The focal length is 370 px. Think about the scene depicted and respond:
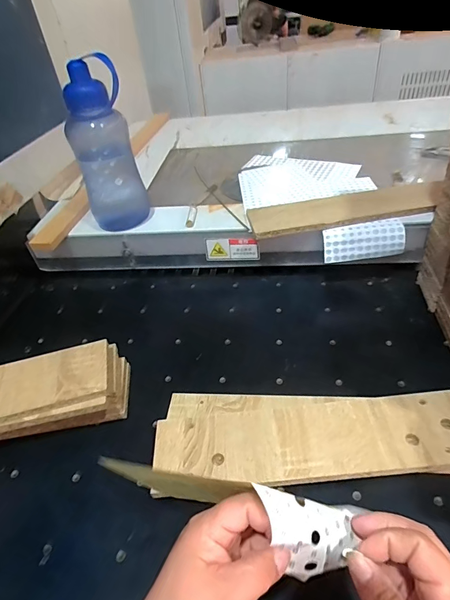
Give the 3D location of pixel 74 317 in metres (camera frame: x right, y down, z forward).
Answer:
(-0.287, 0.033, 0.706)

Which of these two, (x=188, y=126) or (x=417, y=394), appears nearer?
(x=417, y=394)

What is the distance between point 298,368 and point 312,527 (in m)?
0.297

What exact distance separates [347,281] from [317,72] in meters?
2.006

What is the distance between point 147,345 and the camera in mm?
622

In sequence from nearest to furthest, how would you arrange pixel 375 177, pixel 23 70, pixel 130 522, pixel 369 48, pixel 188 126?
1. pixel 130 522
2. pixel 375 177
3. pixel 23 70
4. pixel 188 126
5. pixel 369 48

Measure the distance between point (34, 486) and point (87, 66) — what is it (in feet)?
2.019

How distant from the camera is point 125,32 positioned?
4.441ft

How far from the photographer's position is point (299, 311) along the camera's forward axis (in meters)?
0.642

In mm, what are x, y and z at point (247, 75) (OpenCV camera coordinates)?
(137, -1379, 2271)

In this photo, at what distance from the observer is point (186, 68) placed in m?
2.089

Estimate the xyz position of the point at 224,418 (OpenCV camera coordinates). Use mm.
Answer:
(0, 152, 473)

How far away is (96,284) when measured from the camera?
76.6 centimetres

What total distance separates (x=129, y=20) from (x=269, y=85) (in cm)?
115.7

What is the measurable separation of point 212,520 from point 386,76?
251.9 centimetres

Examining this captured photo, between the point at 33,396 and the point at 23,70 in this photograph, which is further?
the point at 23,70

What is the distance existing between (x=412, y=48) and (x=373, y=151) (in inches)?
66.13

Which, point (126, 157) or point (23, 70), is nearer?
point (126, 157)

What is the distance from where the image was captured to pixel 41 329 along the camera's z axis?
0.676 m

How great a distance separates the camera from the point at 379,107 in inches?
42.04

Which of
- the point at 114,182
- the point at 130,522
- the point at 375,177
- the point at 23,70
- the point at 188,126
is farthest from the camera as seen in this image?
the point at 188,126

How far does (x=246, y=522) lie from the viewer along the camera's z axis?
0.845 ft

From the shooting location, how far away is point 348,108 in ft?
3.597
